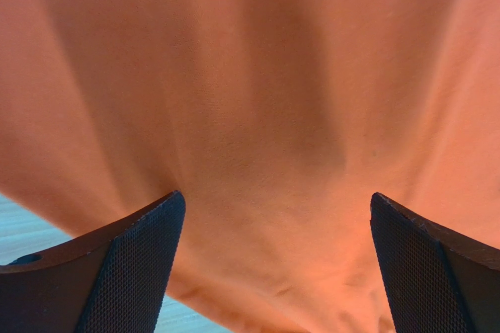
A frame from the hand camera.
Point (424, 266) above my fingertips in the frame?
no
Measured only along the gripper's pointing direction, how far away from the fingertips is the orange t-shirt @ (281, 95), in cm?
3.0
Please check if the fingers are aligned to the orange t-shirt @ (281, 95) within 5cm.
yes
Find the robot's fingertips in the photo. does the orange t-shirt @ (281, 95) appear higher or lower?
higher
